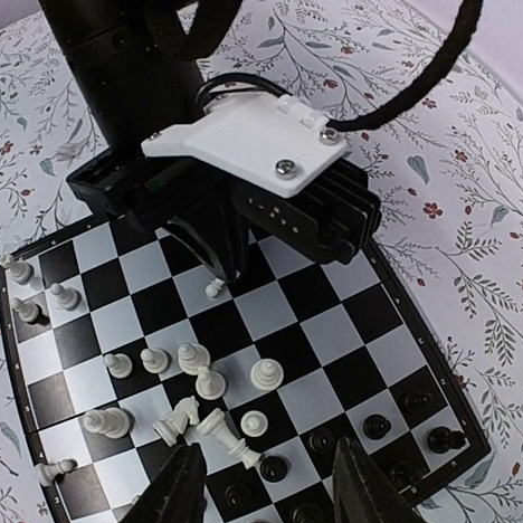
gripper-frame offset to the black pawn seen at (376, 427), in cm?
Right by 6.8cm, down by 9.0cm, forward by 8.5cm.

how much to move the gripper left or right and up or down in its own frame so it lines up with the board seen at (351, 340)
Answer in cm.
Right by 5.6cm, down by 5.6cm.

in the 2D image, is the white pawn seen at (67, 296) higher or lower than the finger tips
Higher.

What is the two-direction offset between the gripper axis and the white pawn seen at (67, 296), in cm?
Left by 13.4cm, down by 3.4cm.

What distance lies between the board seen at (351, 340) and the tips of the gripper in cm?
15.2cm.

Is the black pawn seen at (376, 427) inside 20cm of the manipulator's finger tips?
yes

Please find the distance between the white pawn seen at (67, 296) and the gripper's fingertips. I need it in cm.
About 20.0cm.

